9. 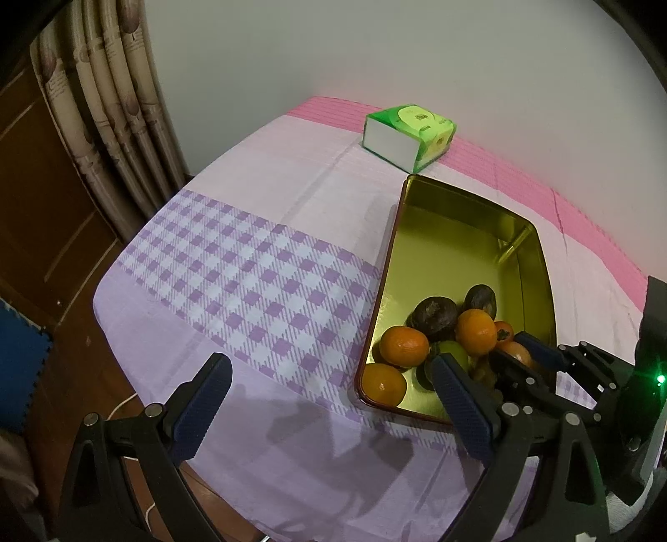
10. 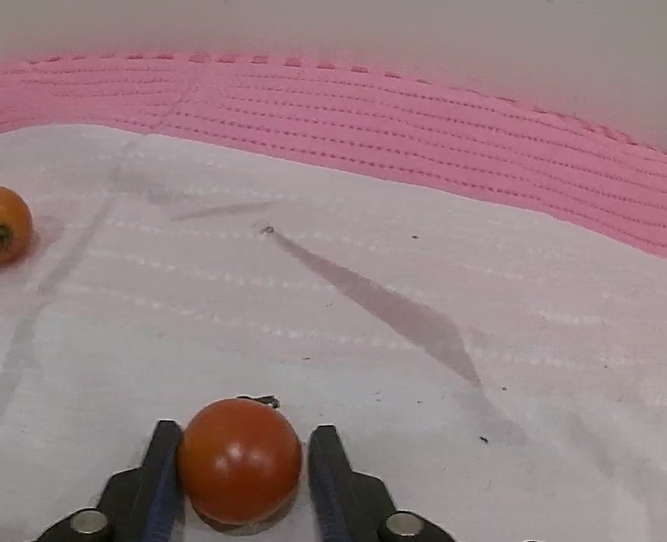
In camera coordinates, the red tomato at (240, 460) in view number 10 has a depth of 9.3 cm.
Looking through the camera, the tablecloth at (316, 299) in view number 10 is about 15.5 cm away.
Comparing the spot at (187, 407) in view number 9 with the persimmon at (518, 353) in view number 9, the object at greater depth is the persimmon at (518, 353) in view number 9.
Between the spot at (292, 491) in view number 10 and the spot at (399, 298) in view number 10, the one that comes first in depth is the spot at (292, 491) in view number 10.
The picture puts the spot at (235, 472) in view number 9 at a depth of 14.7 cm.
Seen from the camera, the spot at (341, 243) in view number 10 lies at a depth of 17.1 cm.
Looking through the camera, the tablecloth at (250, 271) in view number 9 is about 23.5 cm away.
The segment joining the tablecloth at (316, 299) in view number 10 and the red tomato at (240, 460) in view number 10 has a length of 7.1 cm.
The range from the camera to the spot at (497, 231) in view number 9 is 26.6 cm.
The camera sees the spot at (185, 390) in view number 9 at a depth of 7.5 cm.
